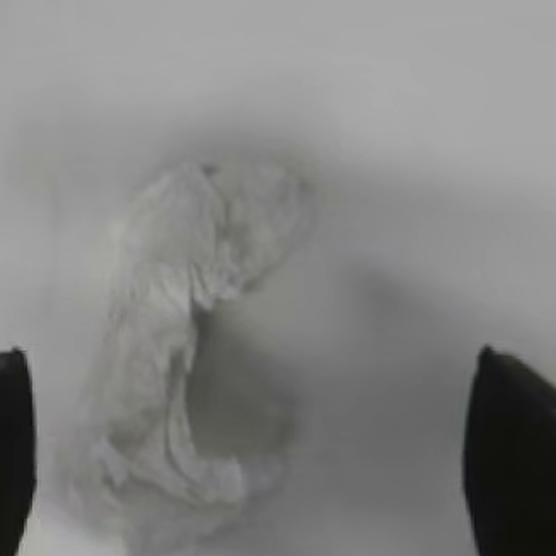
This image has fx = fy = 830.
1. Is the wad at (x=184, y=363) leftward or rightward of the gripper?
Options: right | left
left
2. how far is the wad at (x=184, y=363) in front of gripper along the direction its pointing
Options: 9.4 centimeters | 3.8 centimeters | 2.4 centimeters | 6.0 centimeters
9.4 centimeters
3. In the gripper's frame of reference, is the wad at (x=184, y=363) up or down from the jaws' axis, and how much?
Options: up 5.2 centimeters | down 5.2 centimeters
down 5.2 centimeters
